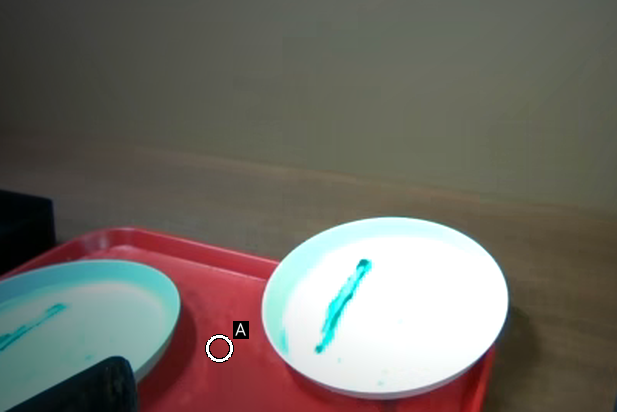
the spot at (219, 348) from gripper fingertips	31 cm
